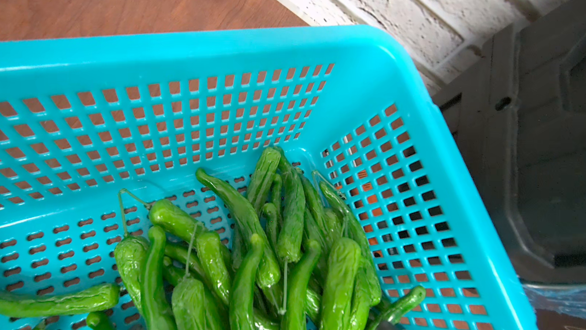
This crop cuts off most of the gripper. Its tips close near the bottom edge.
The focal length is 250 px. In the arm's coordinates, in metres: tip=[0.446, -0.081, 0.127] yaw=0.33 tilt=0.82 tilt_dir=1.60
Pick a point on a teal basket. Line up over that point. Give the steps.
Teal basket: pixel (52, 123)
Where the gripper would land: (230, 305)
Gap right in the picture ≈ -0.105 m
Gap up in the picture ≈ 0.092 m
Picture right, in the arm's axes = (cos(yaw), sin(yaw)) = (cos(0.33), sin(0.33)) = (0.946, 0.324)
Picture up, in the arm's axes = (-sin(yaw), cos(yaw)) = (-0.324, 0.946)
Move = gap right × picture right + gap up × picture up = -0.105 × (0.946, 0.324) + 0.092 × (-0.324, 0.946) = (-0.129, 0.053) m
Target = tip + move = (0.446, -0.081) + (-0.129, 0.053) = (0.317, -0.028) m
Length of the move = √((-0.129)² + 0.053²) = 0.139 m
Already lined up (within 0.02 m)? 0.139 ≥ 0.02, so no
